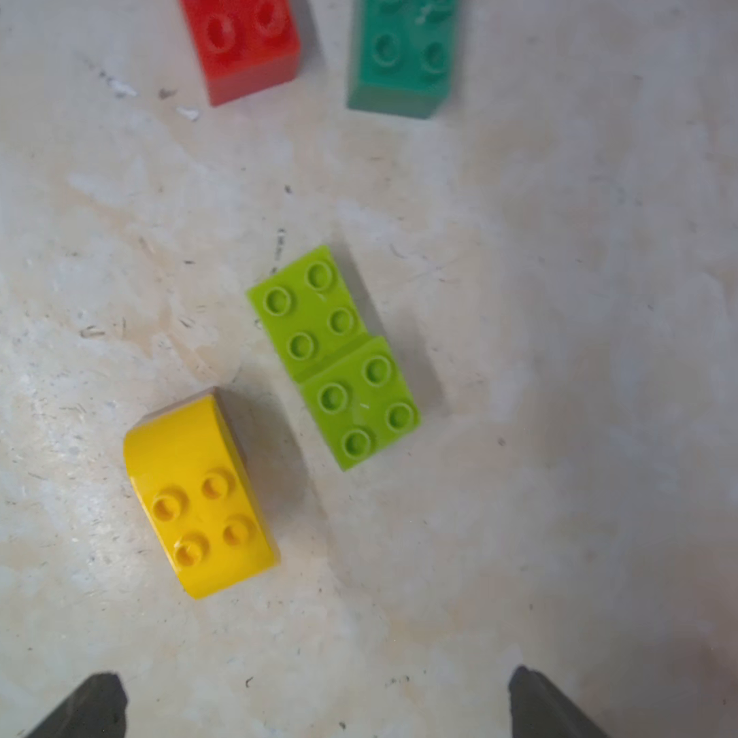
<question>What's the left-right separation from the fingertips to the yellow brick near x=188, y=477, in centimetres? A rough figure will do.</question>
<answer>4 to the left</answer>
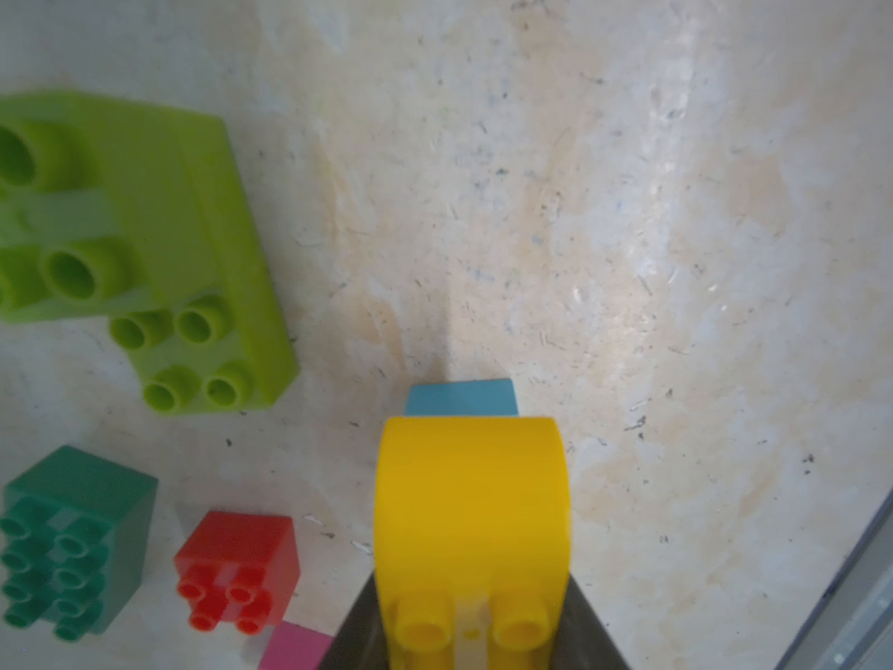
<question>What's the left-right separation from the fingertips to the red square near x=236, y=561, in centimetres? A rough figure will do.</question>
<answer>7 to the left</answer>
